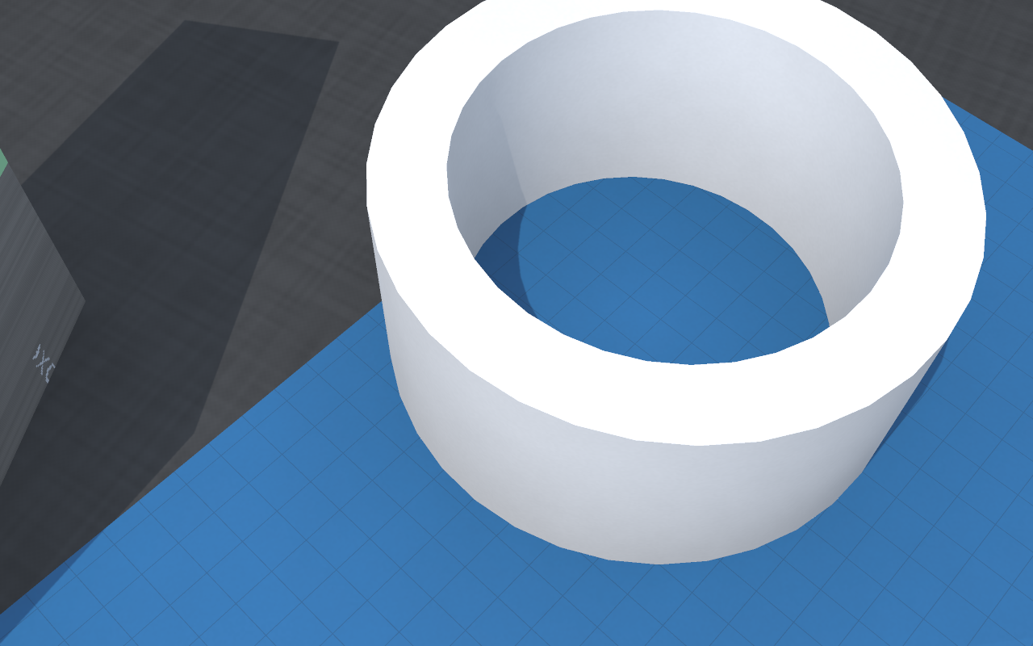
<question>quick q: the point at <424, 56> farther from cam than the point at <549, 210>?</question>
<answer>No</answer>
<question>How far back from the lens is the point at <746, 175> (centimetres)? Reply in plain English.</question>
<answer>Looks like 23.8 cm.</answer>
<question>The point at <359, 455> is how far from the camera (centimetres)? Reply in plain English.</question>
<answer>Around 21.3 cm.</answer>
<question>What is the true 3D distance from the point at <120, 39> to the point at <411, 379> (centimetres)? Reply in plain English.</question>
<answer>13.2 cm</answer>
